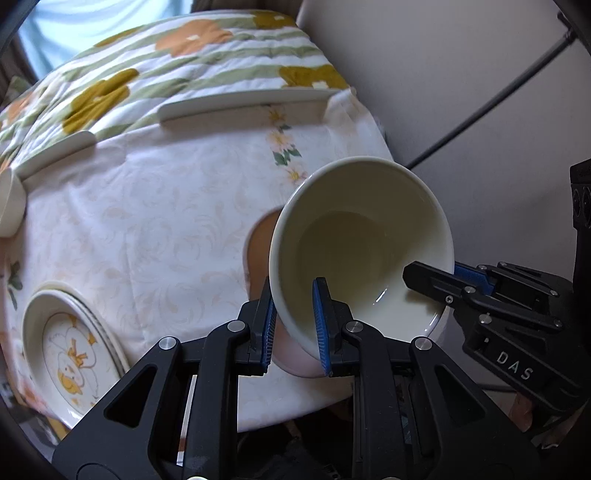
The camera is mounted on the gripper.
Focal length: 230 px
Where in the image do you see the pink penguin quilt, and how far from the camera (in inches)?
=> no pink penguin quilt in this image
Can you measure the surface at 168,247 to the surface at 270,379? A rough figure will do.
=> 6 inches
